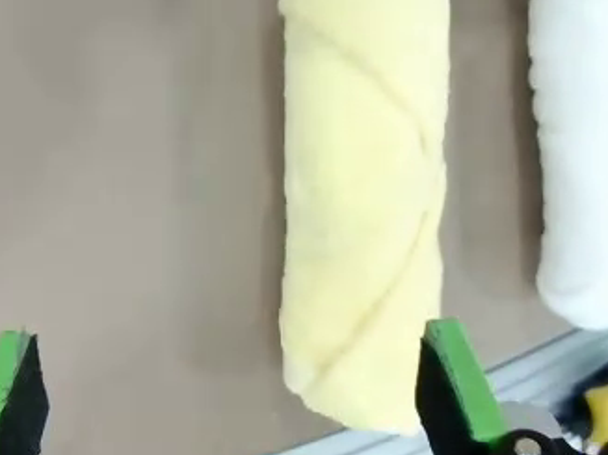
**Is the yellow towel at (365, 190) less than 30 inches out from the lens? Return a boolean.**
True

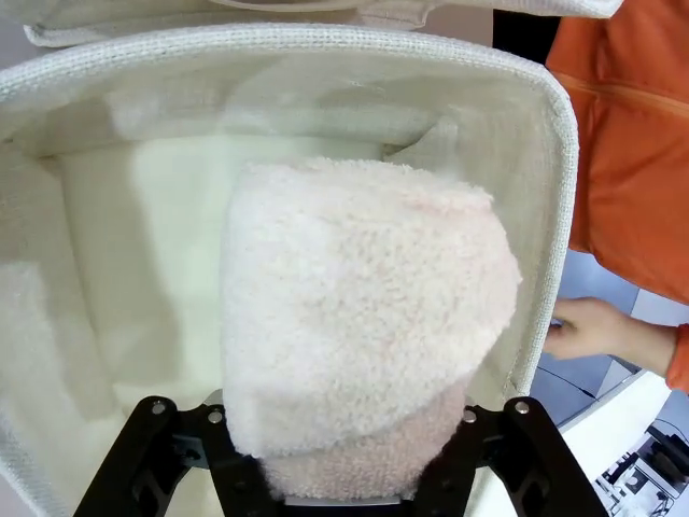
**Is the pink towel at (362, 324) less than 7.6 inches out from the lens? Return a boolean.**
True

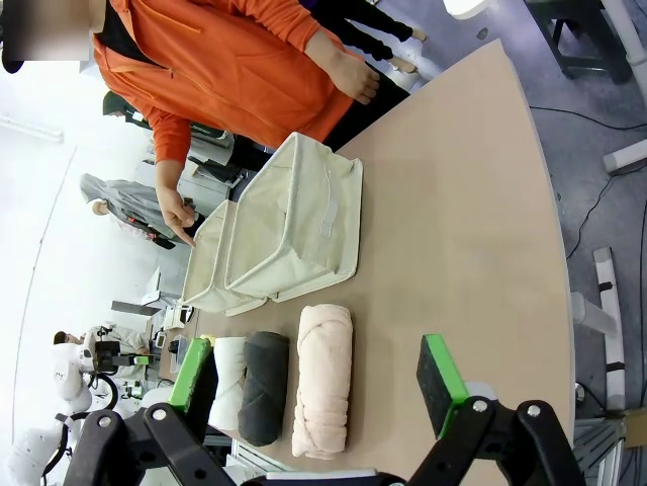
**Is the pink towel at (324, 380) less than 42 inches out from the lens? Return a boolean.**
True

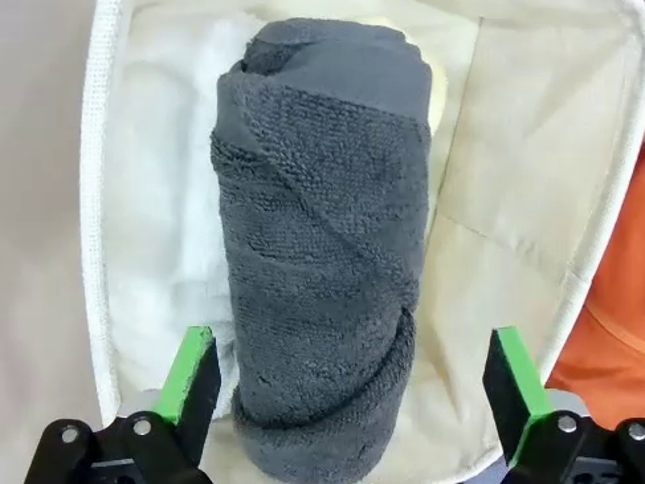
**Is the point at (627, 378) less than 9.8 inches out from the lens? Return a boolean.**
False

